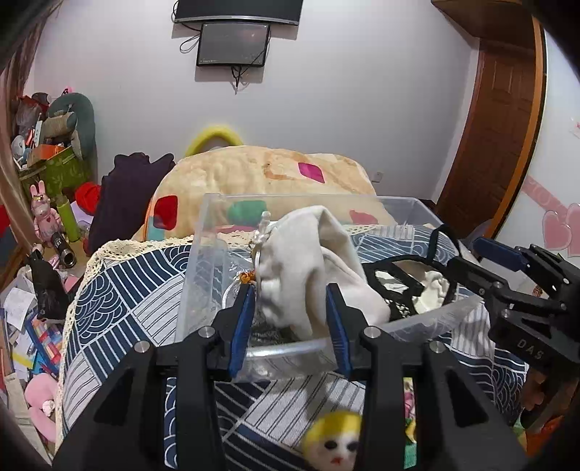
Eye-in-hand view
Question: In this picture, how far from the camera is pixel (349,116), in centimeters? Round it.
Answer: 136 cm

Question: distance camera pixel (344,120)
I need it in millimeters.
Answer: 1373 mm

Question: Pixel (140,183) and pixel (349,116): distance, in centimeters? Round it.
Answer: 137 cm

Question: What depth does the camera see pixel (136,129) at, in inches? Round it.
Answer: 42 in

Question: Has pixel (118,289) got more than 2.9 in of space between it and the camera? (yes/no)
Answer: Yes

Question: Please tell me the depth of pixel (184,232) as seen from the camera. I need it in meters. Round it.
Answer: 0.49 m

